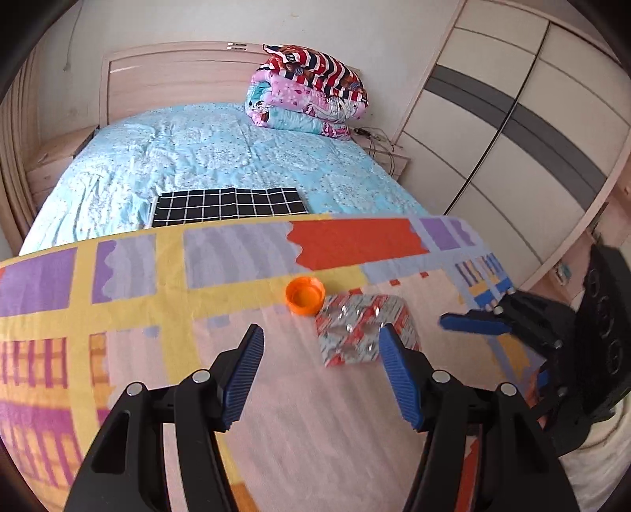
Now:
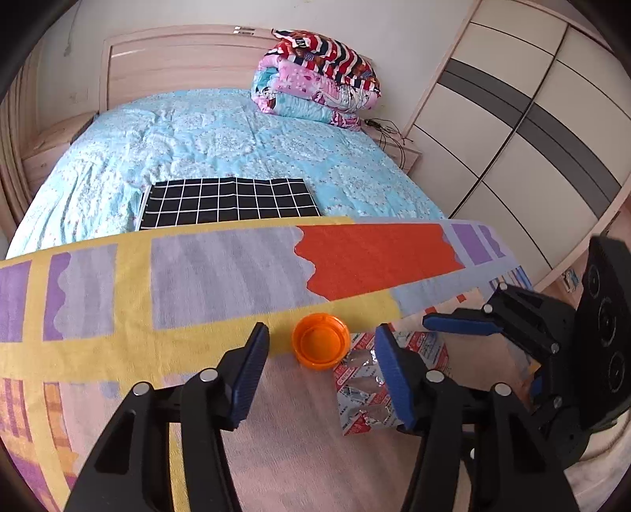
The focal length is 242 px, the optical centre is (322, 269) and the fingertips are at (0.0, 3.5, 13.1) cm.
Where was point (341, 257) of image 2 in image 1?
[322, 242]
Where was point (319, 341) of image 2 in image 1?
[304, 294]
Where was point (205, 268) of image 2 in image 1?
[223, 248]
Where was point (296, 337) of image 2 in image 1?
[287, 292]
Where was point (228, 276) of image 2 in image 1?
[239, 254]
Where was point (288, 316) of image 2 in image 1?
[282, 280]
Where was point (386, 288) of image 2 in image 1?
[357, 264]
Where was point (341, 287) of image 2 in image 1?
[321, 262]
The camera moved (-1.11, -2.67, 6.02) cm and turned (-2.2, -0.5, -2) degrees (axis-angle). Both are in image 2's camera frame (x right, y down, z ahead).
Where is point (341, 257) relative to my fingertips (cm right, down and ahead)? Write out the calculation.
Match in image 1: (322, 242)
Lens distortion: small
Corrected for the turn = (322, 242) rotated by (2.2, 0.5, 2) degrees = (325, 233)
Disparity in y = 233 - 257 = -24 px
Pixels from centre = 233 - 269 = -36 px
Depth = (focal length × move down - pixels from centre × move ahead) / disparity = (242 × (-2.67) - (-36) × 6.02) / (-24) = (-646.14 - (-216.72)) / (-24) = -429.42 / (-24) = 17.9 cm
Right of the camera = (x - centre x) × depth / focal length = (341 - 322) × 17.9 / 242 = 1.4 cm
Down from the camera = (y - centre y) × depth / focal length = (257 - 269) × 17.9 / 242 = -0.9 cm
Offset = (right, down, depth) - fingertips = (1.4, -0.9, 17.9) - (0.0, 3.5, 13.1) = (1.4, -4.4, 4.8) cm
Would the fingertips close on that exact spot? no
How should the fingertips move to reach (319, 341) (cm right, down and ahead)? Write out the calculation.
Match in image 1: (304, 294)
Lens distortion: small
Corrected for the turn = (304, 294) rotated by (2.2, 0.5, 2) degrees = (305, 284)
Disparity in y = 284 - 341 = -57 px
Pixels from centre = 284 - 269 = 15 px
Depth = (focal length × move down - pixels from centre × move ahead) / disparity = (242 × (-2.67) - 15 × 6.02) / (-57) = (-646.14 - 90.3) / (-57) = -736.44 / (-57) = 12.9 cm
Right of the camera ≈ -0.2 cm
Down from the camera ≈ 4.0 cm
Offset = (right, down, depth) - fingertips = (-0.2, 4.0, 12.9) - (0.0, 3.5, 13.1) = (-0.2, 0.5, -0.2) cm
Would the fingertips close on that exact spot? yes
